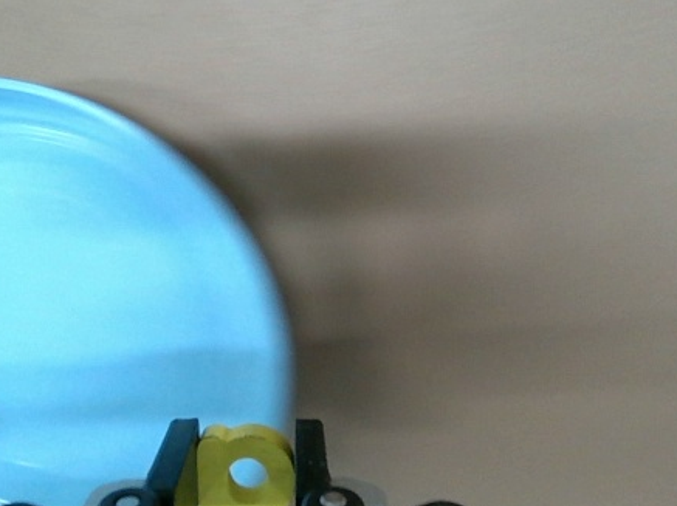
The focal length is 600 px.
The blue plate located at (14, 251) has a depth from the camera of 20.9 cm.
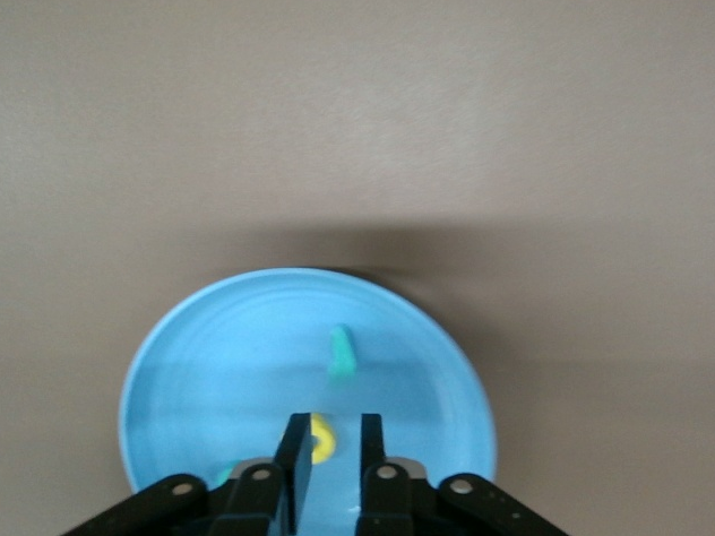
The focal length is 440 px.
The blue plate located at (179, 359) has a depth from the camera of 24.2 cm.
